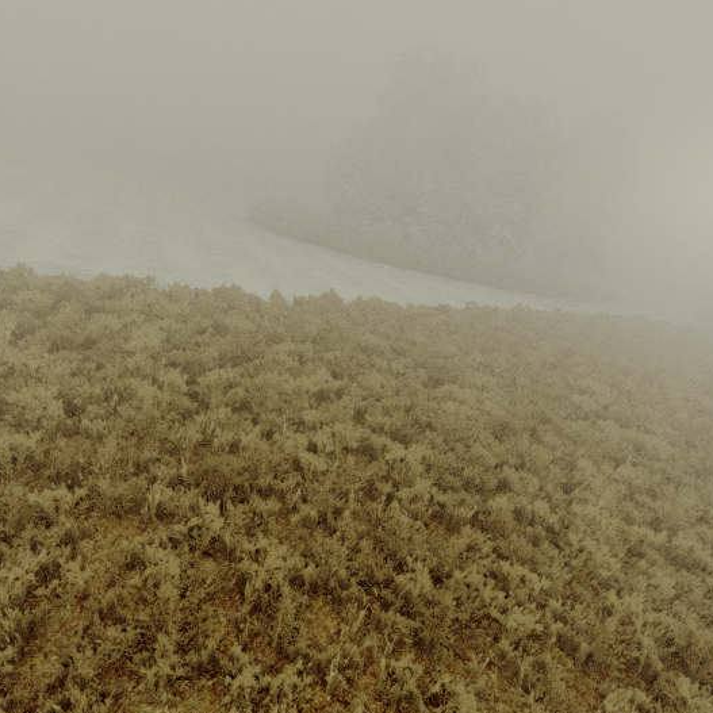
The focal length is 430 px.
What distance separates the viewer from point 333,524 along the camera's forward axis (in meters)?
5.45

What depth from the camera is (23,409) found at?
6.22m

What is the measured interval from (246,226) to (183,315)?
23494mm

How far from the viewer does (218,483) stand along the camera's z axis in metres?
5.53

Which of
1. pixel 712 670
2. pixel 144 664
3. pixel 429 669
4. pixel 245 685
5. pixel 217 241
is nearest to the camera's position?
pixel 245 685

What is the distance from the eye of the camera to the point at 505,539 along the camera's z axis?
6075 mm

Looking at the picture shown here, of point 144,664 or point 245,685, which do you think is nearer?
point 245,685

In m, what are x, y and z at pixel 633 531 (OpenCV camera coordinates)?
(4.18, 2.64, 6.35)

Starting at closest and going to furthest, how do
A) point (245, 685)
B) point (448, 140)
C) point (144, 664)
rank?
point (245, 685)
point (144, 664)
point (448, 140)

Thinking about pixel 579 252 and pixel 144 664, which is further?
pixel 579 252

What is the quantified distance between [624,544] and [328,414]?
5128 mm

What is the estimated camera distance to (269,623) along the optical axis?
152 inches

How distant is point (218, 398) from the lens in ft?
24.3

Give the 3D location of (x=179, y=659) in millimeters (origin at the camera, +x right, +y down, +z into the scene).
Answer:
(-1434, 2459, 3418)

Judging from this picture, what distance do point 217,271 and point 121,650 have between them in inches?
672

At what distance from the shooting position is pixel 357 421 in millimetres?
8574

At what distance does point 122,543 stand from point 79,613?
685mm

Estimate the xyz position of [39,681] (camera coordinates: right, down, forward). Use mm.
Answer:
(-2471, 2539, 3302)

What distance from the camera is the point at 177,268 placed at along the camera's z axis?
17.7m

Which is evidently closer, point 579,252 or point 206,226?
point 206,226

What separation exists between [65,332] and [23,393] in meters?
2.26
